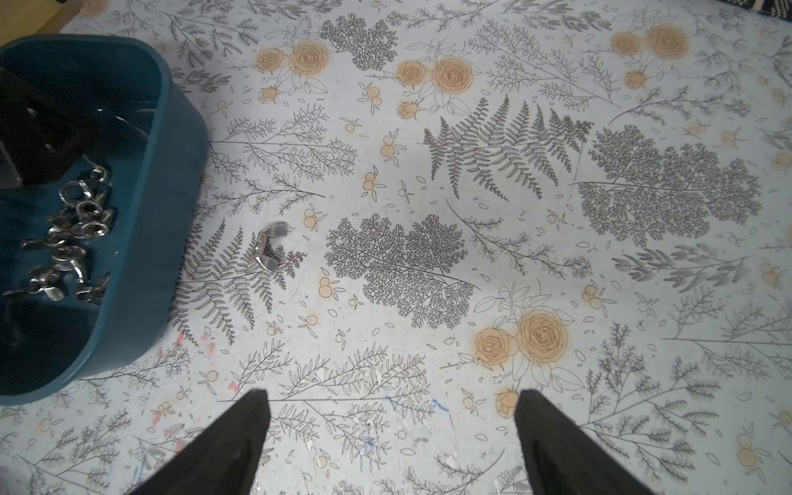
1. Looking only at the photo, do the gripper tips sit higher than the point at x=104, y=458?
yes
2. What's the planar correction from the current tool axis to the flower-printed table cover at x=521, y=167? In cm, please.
right 11.4 cm and up 3.6 cm
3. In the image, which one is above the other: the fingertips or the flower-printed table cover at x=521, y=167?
the flower-printed table cover at x=521, y=167
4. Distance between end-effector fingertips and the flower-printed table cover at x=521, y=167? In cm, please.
22.7 cm
